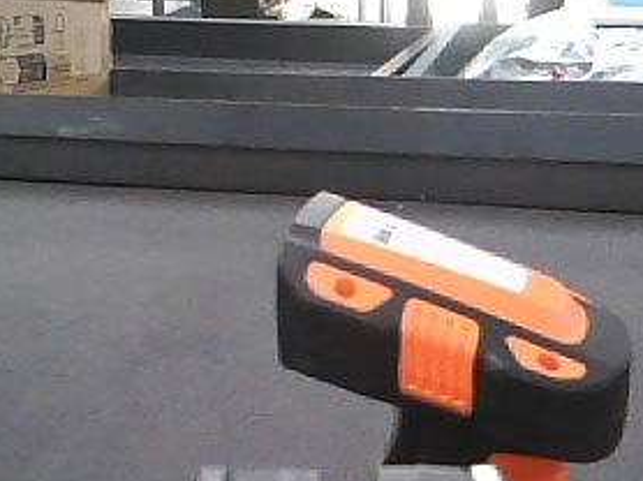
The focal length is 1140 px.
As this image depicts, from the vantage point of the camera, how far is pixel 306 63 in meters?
1.86

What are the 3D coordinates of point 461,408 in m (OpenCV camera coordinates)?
(0.038, 0.046, 0.310)

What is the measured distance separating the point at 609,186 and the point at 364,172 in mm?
197

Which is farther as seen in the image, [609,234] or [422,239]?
[609,234]

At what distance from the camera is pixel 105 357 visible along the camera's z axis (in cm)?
68.0

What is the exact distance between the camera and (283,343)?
31.4 cm

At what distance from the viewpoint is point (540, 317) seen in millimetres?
318

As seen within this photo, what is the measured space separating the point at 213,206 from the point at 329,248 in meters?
0.62

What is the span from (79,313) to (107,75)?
0.59 m

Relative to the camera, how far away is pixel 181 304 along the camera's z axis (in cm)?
75.0

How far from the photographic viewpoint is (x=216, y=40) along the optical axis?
6.137 feet

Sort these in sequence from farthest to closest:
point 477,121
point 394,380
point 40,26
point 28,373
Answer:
point 40,26 > point 477,121 > point 28,373 > point 394,380

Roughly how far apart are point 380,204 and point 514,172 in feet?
0.36

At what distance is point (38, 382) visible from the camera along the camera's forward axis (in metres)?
0.65

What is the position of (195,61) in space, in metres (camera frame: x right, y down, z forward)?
(-0.201, -0.285, 1.829)

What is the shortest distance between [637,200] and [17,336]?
0.48 m

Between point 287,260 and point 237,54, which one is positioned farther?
point 237,54

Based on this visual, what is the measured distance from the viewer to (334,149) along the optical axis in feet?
3.10

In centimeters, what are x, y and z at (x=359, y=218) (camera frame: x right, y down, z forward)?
(1.1, -0.6, 33.6)

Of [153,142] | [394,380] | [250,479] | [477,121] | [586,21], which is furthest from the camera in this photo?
[586,21]

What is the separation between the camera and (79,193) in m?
0.98

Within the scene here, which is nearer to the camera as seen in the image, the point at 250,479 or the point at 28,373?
the point at 250,479

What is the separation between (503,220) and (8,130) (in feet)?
1.44
